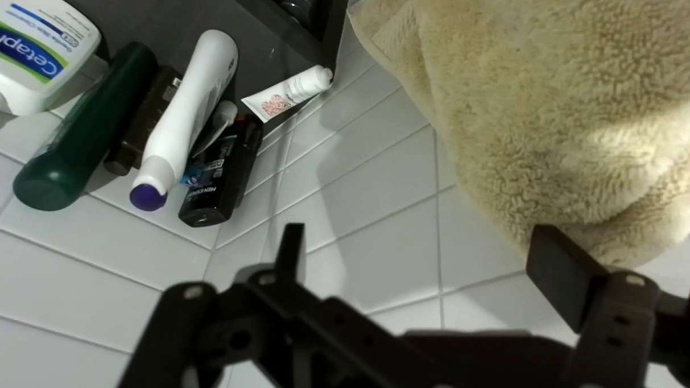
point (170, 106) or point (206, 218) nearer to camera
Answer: point (170, 106)
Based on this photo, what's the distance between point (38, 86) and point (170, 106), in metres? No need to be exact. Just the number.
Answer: 0.17
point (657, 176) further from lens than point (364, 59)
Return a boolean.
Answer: False
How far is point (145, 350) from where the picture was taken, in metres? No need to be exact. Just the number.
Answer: 0.09
